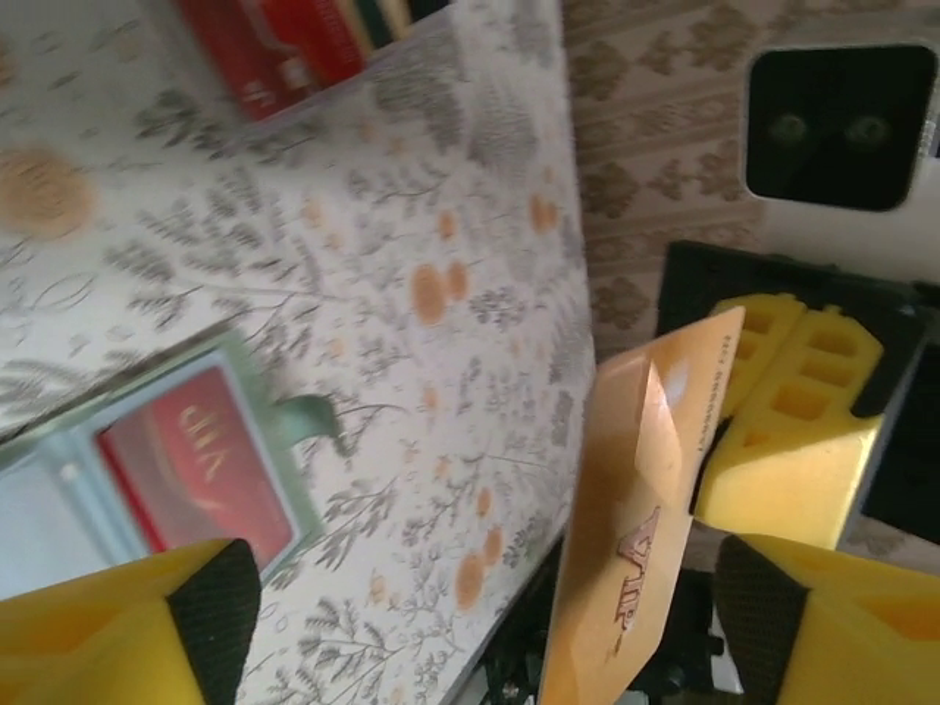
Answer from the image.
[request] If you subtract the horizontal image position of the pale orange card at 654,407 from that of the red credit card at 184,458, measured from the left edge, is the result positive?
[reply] No.
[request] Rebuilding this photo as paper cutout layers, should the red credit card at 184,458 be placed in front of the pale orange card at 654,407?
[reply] No.
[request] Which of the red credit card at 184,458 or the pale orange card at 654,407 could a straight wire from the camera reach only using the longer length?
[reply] The red credit card.
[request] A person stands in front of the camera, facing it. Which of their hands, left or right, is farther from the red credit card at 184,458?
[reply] Left.
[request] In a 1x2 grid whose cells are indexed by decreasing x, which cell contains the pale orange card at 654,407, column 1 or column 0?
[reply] Column 0.
